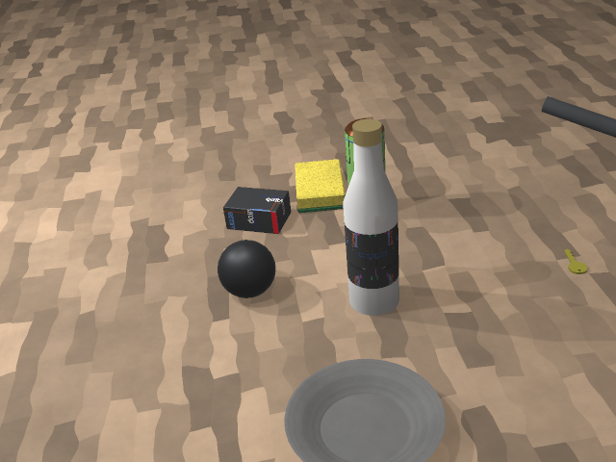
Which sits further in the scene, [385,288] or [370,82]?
[370,82]

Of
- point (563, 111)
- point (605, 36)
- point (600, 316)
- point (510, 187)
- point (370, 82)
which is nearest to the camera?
point (600, 316)

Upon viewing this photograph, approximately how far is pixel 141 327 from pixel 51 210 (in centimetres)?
35.0

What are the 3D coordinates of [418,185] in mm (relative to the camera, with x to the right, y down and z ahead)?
(165, -69, 1089)

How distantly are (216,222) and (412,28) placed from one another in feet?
2.810

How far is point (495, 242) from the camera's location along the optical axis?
0.953m

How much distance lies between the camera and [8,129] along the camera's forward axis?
4.551ft

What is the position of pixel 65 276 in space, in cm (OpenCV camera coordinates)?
(-32.3, 6.1, 96.9)

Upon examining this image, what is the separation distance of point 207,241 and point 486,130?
0.519m

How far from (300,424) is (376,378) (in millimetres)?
97

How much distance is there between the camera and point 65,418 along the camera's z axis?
29.83 inches

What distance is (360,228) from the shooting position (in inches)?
30.97

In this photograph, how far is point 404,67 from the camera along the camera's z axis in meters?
1.477

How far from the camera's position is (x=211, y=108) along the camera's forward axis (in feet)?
4.560

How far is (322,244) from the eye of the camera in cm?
98.0

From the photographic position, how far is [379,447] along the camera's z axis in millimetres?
688

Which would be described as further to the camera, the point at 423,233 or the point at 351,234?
the point at 423,233

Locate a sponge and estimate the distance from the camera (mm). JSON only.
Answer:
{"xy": [320, 186], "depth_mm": 1059}

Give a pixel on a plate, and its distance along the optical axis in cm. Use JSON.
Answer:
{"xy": [365, 414], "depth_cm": 72.3}
